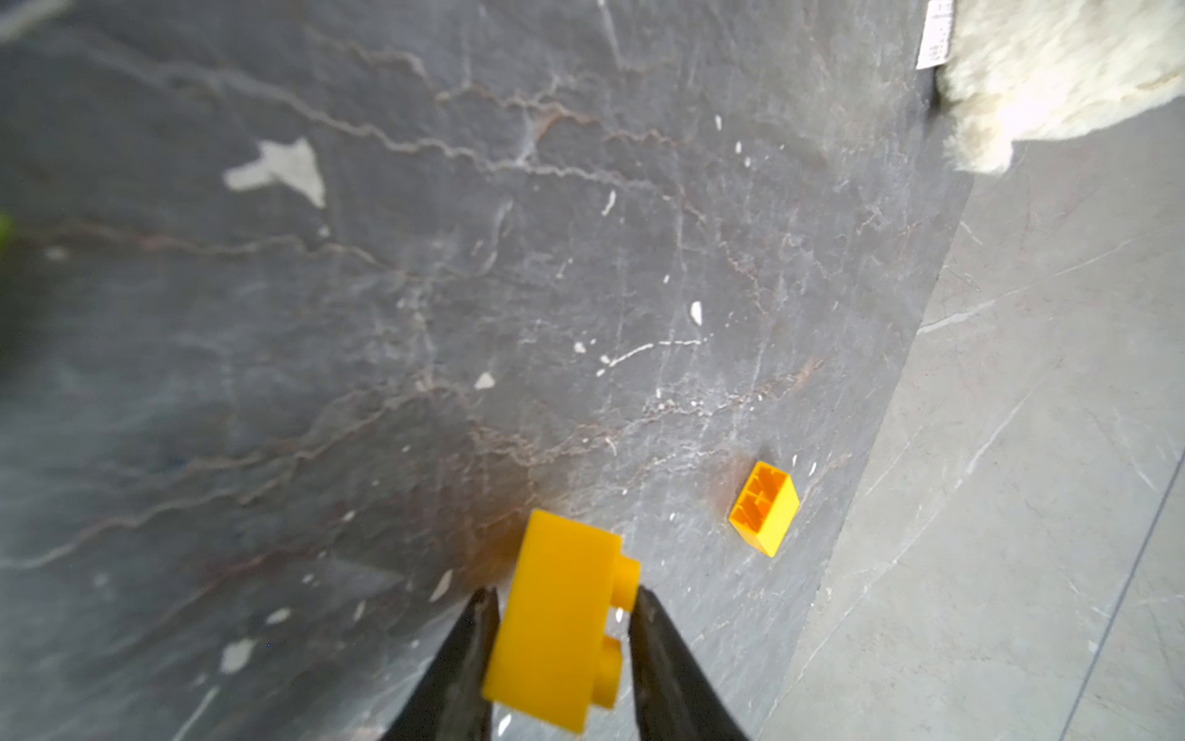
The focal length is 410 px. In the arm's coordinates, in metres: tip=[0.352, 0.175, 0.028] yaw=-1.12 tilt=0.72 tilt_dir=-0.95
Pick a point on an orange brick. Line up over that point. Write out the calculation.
Orange brick: at (560, 616)
Where the gripper would land: (573, 607)
Offset right in the image ≈ -0.010 m
Offset up in the image ≈ 0.010 m (measured parallel to the ground, though from here the point appears below the landing spot)
Image right, in the arm's axes = (cos(yaw), sin(yaw)) = (cos(-1.12), sin(-1.12)) = (0.436, -0.900)
Image up, in the arm's axes = (-sin(yaw), cos(yaw)) = (0.900, 0.436)
Move = offset right * image right + offset up * image up = -0.010 * (0.436, -0.900) + 0.010 * (0.900, 0.436) = (0.005, 0.013) m
New position = tip + move = (0.352, 0.175) + (0.005, 0.013) = (0.357, 0.188) m
Distance to move = sqrt(0.005^2 + 0.013^2) = 0.014 m
Lined up already (within 0.02 m)? 0.014 < 0.02, so yes
